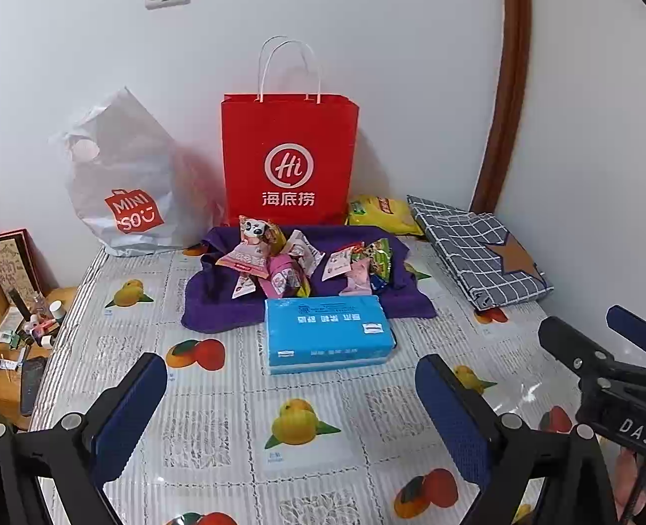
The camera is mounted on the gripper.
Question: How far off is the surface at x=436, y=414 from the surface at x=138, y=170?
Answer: 486 mm

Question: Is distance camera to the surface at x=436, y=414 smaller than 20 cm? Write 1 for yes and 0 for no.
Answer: 1

